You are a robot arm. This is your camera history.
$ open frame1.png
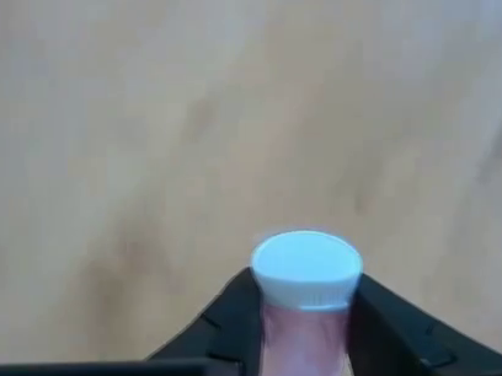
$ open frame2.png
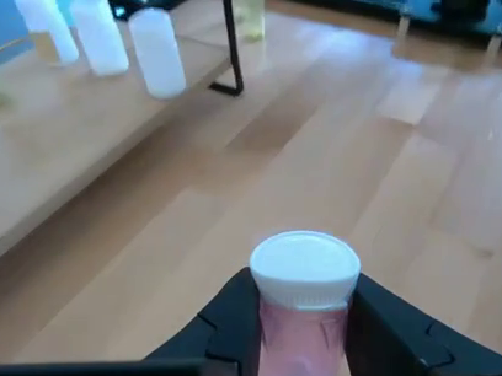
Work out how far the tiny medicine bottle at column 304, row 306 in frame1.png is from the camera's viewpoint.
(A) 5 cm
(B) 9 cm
(B)

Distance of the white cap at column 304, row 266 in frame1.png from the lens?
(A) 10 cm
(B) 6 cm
(A)

